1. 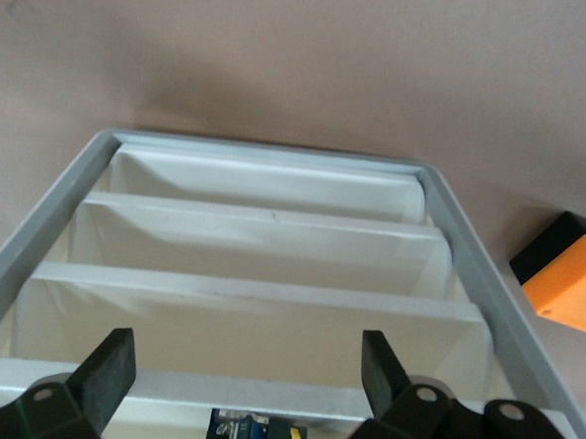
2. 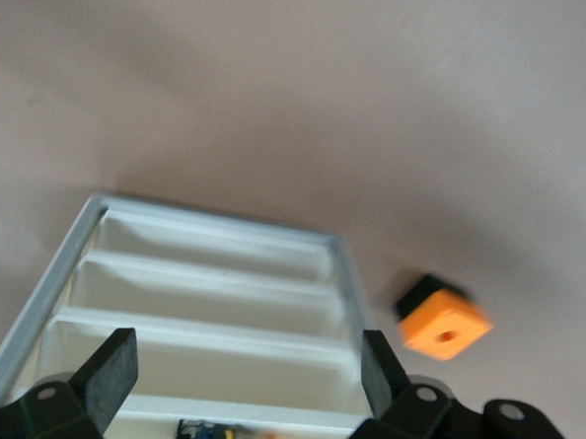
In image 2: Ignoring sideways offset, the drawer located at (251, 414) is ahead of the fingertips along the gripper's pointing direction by 9.2 centimetres.
